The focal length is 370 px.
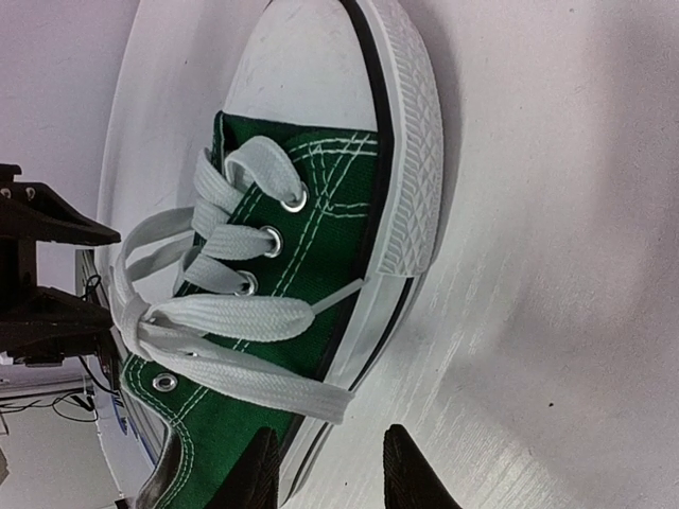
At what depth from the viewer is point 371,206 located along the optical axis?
9.5cm

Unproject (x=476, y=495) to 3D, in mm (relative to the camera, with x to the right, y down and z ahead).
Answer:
(49, 81, 98)

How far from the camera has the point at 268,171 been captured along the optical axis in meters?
0.10

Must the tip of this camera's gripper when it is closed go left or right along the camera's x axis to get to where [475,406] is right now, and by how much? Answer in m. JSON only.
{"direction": "right", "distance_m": 0.043}

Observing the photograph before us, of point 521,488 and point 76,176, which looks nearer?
point 521,488

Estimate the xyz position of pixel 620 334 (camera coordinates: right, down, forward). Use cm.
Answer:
(7.4, 2.0, 7.2)

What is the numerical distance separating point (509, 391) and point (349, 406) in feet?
0.22

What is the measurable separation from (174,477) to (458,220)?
168mm

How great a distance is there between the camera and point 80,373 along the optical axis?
639 millimetres

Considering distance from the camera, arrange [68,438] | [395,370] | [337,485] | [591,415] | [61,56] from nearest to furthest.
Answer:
1. [591,415]
2. [395,370]
3. [337,485]
4. [61,56]
5. [68,438]

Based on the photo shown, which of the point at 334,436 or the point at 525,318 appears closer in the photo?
the point at 525,318

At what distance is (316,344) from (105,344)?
45.1cm

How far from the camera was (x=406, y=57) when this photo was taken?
0.09 m

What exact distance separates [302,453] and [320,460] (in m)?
0.02

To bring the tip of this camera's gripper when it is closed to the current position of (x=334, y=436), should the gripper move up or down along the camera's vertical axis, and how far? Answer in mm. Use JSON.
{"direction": "down", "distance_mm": 27}

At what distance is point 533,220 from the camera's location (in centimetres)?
9.0

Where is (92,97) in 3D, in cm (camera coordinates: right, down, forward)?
(-39.1, -25.9, 47.2)

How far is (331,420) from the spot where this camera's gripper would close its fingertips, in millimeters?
6

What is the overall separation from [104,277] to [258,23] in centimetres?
51.3

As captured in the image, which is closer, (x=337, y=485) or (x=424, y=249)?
(x=424, y=249)

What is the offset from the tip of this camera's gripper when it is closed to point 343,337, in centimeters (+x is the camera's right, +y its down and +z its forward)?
(0.1, -2.6, 1.4)

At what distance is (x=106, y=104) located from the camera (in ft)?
1.62

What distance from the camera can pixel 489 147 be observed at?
98 millimetres

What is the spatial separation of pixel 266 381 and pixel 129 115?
43.4 cm

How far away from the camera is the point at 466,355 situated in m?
0.10

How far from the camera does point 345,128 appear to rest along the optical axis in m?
0.09

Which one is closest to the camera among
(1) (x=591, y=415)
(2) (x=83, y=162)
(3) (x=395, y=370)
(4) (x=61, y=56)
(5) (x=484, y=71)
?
(1) (x=591, y=415)
